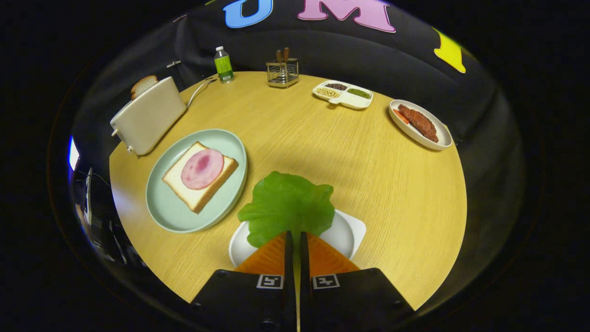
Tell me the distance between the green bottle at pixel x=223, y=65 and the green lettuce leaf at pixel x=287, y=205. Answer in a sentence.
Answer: Measured in 3D, the distance from the green bottle at pixel x=223, y=65 to the green lettuce leaf at pixel x=287, y=205 is 63.2 centimeters.
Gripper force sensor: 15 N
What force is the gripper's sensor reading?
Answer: 15 N
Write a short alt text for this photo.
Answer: A robot gripper works at a wooden table set with sandwich ingredients and a toaster.
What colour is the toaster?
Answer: White
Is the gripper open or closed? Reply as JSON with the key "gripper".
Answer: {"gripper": "closed"}
